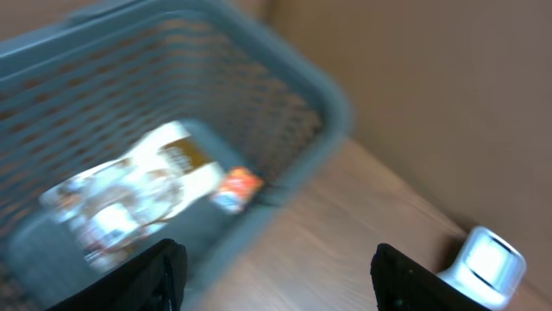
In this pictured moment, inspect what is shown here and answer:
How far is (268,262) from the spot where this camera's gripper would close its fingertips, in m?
0.429

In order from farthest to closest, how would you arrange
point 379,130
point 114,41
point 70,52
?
point 379,130 → point 114,41 → point 70,52

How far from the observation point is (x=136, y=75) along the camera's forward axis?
0.397 m

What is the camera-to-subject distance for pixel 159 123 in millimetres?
504

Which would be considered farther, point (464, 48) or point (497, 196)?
point (497, 196)

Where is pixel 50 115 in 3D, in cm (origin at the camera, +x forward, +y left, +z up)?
(33.6, 27.5, 5.0)

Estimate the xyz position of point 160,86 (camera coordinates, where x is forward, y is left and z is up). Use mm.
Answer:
(452, 188, 112)

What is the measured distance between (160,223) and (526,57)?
0.600 metres

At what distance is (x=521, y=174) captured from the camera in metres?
0.491

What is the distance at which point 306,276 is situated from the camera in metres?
0.500

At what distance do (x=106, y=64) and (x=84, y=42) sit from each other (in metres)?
0.046

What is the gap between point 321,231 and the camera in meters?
0.548

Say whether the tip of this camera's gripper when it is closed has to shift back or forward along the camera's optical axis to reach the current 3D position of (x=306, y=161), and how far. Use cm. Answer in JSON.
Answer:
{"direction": "forward", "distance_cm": 18.0}

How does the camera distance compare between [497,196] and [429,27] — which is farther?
[497,196]

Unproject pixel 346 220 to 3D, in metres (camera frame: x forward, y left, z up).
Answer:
(0.572, -0.142, -0.132)

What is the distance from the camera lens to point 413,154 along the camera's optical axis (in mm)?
628

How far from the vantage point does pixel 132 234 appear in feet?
1.402

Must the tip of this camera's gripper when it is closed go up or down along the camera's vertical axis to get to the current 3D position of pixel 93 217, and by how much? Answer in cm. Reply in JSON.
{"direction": "down", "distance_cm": 5.4}

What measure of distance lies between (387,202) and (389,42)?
0.331 meters

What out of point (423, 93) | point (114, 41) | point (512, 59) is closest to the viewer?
point (114, 41)

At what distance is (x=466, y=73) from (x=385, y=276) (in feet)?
1.648

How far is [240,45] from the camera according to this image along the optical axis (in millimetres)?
367

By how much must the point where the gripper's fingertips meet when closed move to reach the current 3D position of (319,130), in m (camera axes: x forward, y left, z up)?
(0.237, -0.051, 0.064)

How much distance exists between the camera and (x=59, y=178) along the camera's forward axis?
411mm

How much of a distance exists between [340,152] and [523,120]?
0.328m

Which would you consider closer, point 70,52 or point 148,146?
point 70,52

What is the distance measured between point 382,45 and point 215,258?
49.9cm
